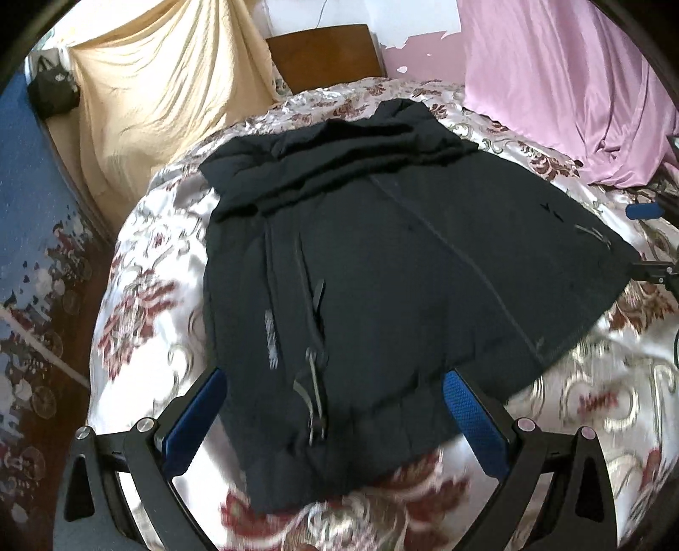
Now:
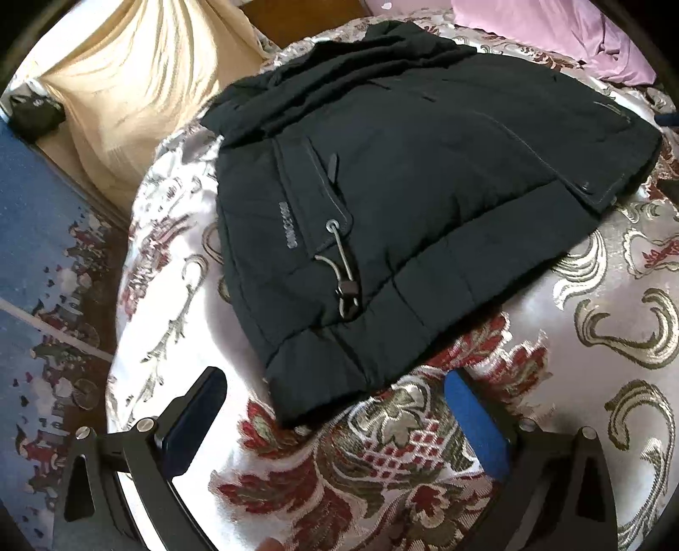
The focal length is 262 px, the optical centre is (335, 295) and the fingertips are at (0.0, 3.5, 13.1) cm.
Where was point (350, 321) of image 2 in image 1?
[316, 447]
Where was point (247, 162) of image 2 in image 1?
[238, 249]
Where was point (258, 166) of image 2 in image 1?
[248, 258]
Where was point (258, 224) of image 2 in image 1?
[243, 329]
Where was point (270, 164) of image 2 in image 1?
[259, 261]
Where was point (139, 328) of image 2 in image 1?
[121, 394]
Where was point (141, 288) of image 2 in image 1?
[123, 348]
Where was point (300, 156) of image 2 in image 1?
[289, 262]
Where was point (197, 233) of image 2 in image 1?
[184, 316]
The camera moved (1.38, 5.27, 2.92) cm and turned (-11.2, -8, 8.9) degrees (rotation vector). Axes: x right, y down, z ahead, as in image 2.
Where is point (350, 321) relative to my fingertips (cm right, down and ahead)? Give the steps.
In image 1: (316, 447)
Lens distortion: too large to triangulate
Depth ≈ 12.3 cm
Right of the camera = (x − centre x) × depth ÷ focal length = (350 − 335) × 12.3 ÷ 262 = 0.7 cm
Down from the camera = (y − centre y) × depth ÷ focal length = (321 − 295) × 12.3 ÷ 262 = 1.2 cm
From the fingertips = (right, down, depth) − fingertips = (0.7, 1.2, 12.3) − (0.0, 3.5, 13.1) = (0.7, -2.3, -0.8) cm
Would the fingertips close on that exact spot? no
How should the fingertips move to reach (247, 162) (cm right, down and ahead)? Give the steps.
In image 1: (238, 249)
Lens distortion: too large to triangulate
Depth ≈ 23.9 cm
Right of the camera ≈ -9.3 cm
Down from the camera ≈ -14.1 cm
From the fingertips = (right, down, depth) − fingertips = (-9.3, -14.1, 23.9) − (0.0, 3.5, 13.1) = (-9.3, -17.6, 10.8) cm
Would the fingertips close on that exact spot? no
